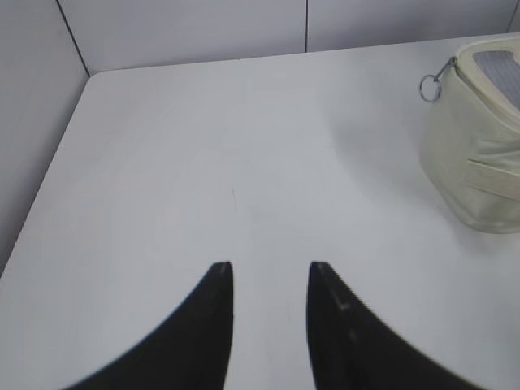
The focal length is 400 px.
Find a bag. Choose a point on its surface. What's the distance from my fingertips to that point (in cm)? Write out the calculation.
Where the fingertips would meet: at (269, 299), depth ~ 12.0 cm
Bag: at (479, 155), depth ~ 36.8 cm
Forward = object depth - fingertip depth = 36.8 - 12.0 = 24.8 cm
Right of the fingertips ~ 19.8 cm
Down from the fingertips ~ -5.9 cm
Distance = sqrt(forward**2 + right**2 + down**2) = sqrt(24.8**2 + 19.8**2 + (-5.9)**2) = 32.3 cm
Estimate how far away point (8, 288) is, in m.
0.41
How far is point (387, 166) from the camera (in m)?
0.50
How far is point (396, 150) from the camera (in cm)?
52.0
